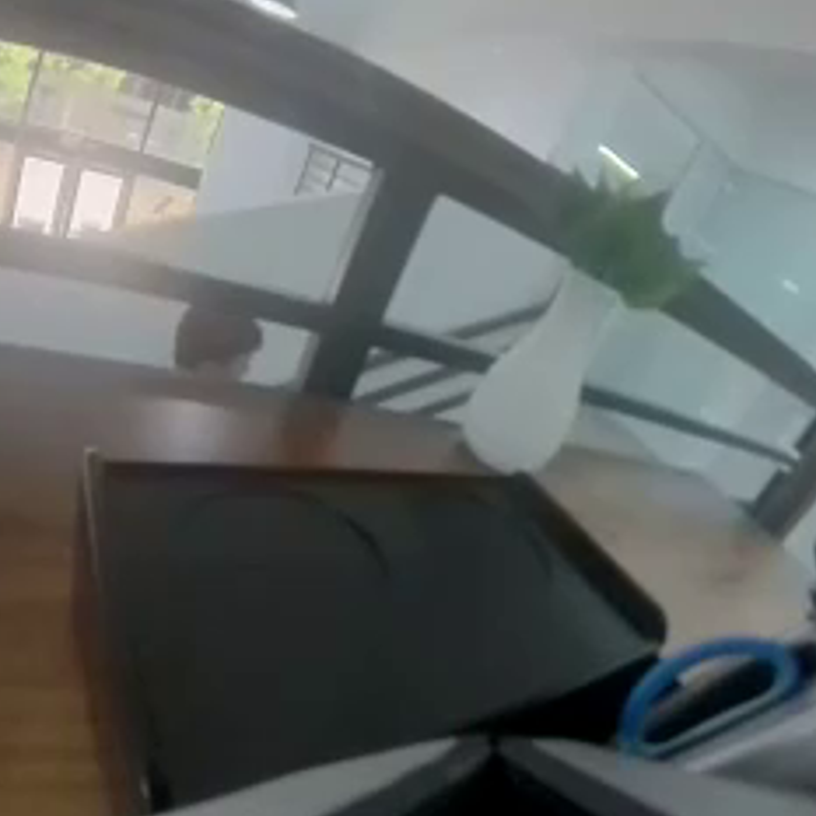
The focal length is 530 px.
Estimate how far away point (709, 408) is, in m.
3.813
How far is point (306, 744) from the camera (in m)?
0.142
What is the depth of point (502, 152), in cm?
48.2
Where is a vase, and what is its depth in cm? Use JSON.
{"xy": [523, 411], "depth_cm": 49.4}
